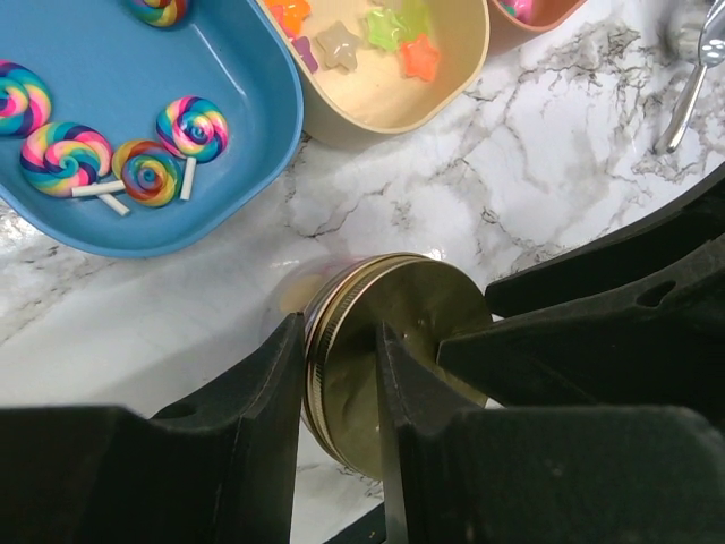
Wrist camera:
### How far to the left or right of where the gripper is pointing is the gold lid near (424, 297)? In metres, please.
About 0.028 m to the right, I think.

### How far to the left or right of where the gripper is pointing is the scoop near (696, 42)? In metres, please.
About 0.243 m to the right, I think.

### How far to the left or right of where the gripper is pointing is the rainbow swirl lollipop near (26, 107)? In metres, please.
About 0.110 m to the left, I think.

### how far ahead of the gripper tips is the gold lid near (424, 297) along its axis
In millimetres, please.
Around 16 mm forward.

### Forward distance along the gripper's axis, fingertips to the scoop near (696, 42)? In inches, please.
9.8 in along the approach axis.

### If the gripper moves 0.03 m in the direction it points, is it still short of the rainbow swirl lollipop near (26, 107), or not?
yes

